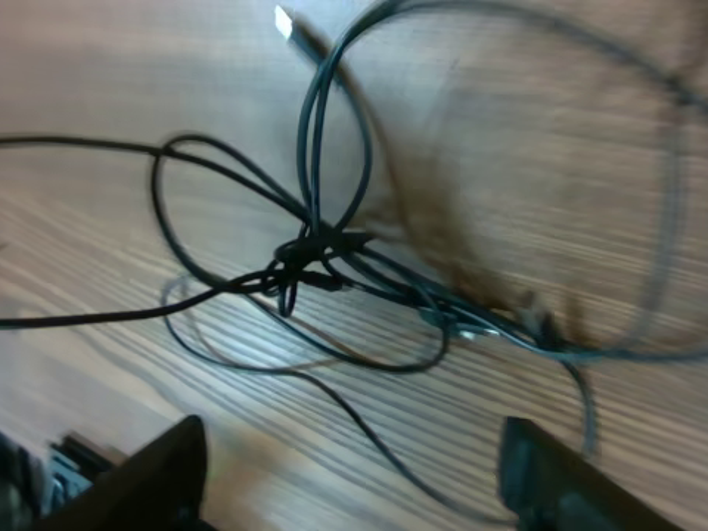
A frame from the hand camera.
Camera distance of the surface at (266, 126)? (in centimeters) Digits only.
27.4
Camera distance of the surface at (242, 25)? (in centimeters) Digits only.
26.6
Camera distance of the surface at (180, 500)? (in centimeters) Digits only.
8.1
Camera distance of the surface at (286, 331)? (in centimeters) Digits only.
30.3
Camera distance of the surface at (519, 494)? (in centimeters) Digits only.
8.7
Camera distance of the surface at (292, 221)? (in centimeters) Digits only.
28.1
